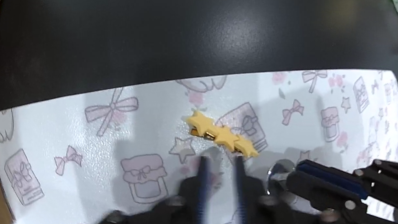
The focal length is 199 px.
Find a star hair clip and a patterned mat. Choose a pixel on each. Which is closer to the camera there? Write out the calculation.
Star hair clip: at (221, 134), depth ≈ 14.3 cm
Patterned mat: at (87, 156), depth ≈ 11.7 cm
Compare the depths: 11.7 < 14.3
Closer to the camera: patterned mat
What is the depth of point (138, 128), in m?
0.131
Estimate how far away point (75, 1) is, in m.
0.113
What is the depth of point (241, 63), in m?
0.160
